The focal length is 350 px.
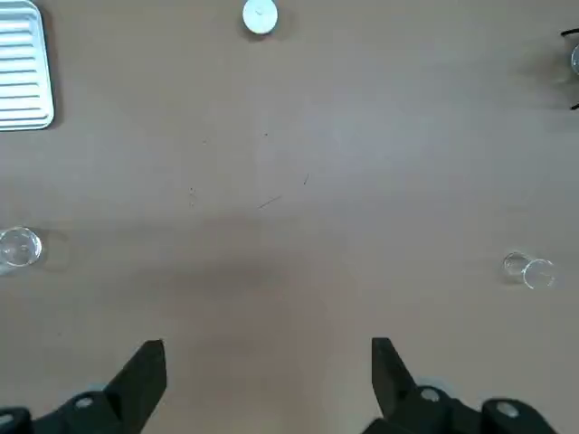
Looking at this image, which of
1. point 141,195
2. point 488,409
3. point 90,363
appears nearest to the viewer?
point 488,409

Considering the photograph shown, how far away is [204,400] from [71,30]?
2.214ft

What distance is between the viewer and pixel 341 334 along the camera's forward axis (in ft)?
2.04

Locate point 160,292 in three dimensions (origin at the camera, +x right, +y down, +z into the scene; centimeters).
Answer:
(-23.0, 13.1, 61.9)

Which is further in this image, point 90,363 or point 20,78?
point 90,363

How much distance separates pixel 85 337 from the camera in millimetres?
633

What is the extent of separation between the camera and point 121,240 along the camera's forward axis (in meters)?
0.61

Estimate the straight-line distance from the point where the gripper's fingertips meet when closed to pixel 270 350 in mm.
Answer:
506

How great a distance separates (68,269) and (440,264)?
0.65 metres

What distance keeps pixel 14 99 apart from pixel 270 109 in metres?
0.42

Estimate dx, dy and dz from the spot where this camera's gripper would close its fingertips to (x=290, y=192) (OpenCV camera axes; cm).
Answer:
(0.9, -9.9, 43.5)

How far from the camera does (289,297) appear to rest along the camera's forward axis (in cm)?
61.4

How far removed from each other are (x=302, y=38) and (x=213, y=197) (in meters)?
0.30

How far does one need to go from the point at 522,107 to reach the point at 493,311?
0.35 meters

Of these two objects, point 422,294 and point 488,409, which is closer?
point 488,409

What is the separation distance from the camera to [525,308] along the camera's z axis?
60.8 cm

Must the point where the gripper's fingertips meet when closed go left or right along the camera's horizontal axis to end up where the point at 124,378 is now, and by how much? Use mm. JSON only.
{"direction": "left", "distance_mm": 44}

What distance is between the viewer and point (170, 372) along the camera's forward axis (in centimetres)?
63.6

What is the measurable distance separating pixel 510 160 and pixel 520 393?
0.42m

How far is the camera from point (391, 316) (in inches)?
24.19

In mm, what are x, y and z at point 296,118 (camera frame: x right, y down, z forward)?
(9, -164, 575)

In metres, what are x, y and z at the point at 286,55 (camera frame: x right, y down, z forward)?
(-0.007, -0.263, 0.562)

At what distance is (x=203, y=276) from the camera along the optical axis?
613 millimetres

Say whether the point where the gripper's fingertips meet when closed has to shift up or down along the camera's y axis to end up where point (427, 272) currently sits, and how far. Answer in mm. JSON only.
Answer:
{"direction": "down", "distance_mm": 39}

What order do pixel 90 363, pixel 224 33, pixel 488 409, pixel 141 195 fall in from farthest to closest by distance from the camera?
1. pixel 90 363
2. pixel 141 195
3. pixel 224 33
4. pixel 488 409

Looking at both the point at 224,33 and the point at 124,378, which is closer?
the point at 124,378

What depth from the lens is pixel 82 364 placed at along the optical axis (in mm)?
640
